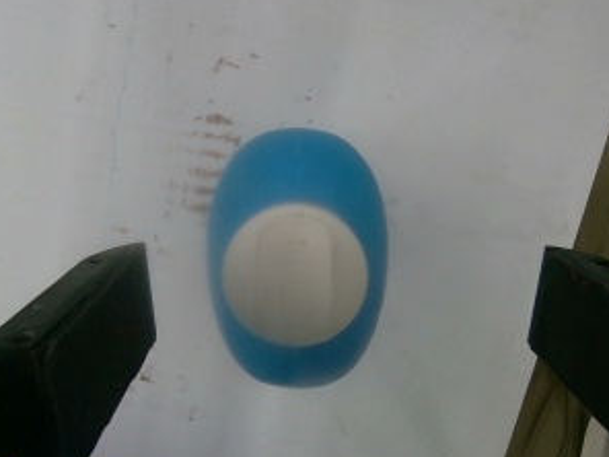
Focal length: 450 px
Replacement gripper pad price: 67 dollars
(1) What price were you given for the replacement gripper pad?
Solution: 67 dollars
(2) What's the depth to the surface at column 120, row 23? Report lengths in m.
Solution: 0.262m
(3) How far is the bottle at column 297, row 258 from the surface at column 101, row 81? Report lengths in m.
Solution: 0.232m
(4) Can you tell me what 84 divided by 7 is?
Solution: 12
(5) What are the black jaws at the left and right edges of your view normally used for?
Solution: Gripping objects
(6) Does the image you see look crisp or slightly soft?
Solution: Slightly soft
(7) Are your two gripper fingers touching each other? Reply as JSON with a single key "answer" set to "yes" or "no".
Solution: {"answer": "no"}
